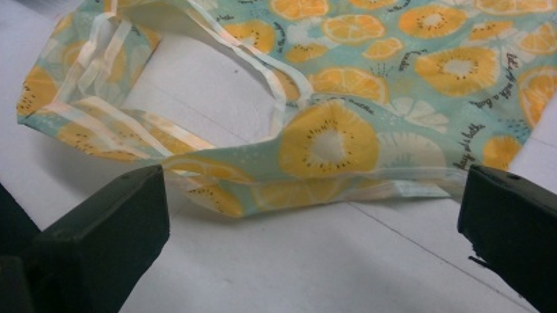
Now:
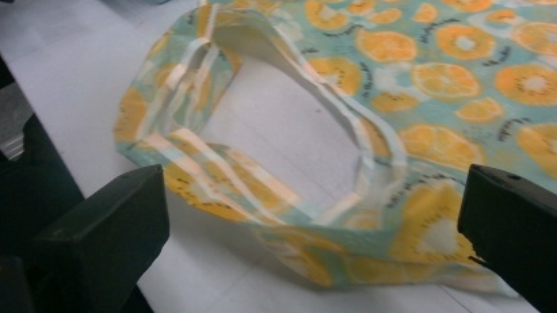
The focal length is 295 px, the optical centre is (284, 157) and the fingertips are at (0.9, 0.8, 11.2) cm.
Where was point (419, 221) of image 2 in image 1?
[304, 133]
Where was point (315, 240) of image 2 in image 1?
[211, 167]
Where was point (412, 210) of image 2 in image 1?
[296, 123]
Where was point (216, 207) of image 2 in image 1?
[116, 154]
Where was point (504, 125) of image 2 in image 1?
[404, 57]
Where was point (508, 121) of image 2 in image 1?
[408, 53]
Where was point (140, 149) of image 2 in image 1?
[38, 115]
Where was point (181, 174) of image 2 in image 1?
[80, 130]
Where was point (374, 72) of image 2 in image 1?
[287, 29]
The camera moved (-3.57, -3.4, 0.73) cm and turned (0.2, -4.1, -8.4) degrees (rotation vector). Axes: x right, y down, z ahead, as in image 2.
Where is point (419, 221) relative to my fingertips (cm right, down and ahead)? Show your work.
Match in image 1: (304, 133)
Lens distortion: small
With the camera's turn undone = (304, 133) rotated by (-0.2, 4.1, 8.4) degrees = (329, 139)
Parallax in x = 329 − 419 = -90 px
Pixels from centre = 329 − 284 = 45 px
Depth = (focal length × move right − pixels from centre × move ahead) ÷ parallax = (295 × (-3.57) − 45 × 0.73) ÷ (-90) = (-1053.15 − 32.85) ÷ (-90) = -1086 ÷ (-90) = 12.1 cm
Right of the camera = (x − centre x) × depth ÷ focal length = (419 − 284) × 12.1 ÷ 295 = 5.5 cm
Down from the camera = (y − centre y) × depth ÷ focal length = (221 − 157) × 12.1 ÷ 295 = 2.6 cm
From the fingertips = (right, down, depth) − fingertips = (5.5, 2.6, 12.1) − (0.9, 0.8, 11.2) = (4.6, 1.8, 0.9) cm
Would closing now pinch that exact spot? no
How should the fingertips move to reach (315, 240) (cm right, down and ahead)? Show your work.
Match in image 1: (211, 167)
Lens distortion: small
With the camera's turn undone = (211, 167) rotated by (-0.2, 4.1, 8.4) degrees = (232, 159)
Parallax in x = 232 − 315 = -83 px
Pixels from centre = 232 − 284 = -52 px
Depth = (focal length × move right − pixels from centre × move ahead) ÷ parallax = (295 × (-3.57) − (-52) × 0.73) ÷ (-83) = (-1053.15 − (-37.96)) ÷ (-83) = -1015.19 ÷ (-83) = 12.2 cm
Right of the camera = (x − centre x) × depth ÷ focal length = (315 − 284) × 12.2 ÷ 295 = 1.3 cm
Down from the camera = (y − centre y) × depth ÷ focal length = (240 − 157) × 12.2 ÷ 295 = 3.4 cm
From the fingertips = (right, down, depth) − fingertips = (1.3, 3.4, 12.2) − (0.9, 0.8, 11.2) = (0.4, 2.6, 1.0) cm
Would closing now pinch that exact spot? no
